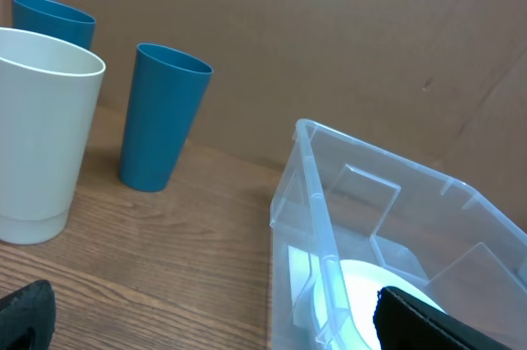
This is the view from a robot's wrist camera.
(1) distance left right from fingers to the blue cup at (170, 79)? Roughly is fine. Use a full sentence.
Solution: The side offset from the fingertips to the blue cup at (170, 79) works out to 0.05 m to the left.
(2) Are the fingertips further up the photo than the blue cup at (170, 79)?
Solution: No.
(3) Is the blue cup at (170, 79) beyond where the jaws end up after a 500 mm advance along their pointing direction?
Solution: No.
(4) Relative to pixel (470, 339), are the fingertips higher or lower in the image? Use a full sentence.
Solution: In the image, the fingertips appear higher than pixel (470, 339).
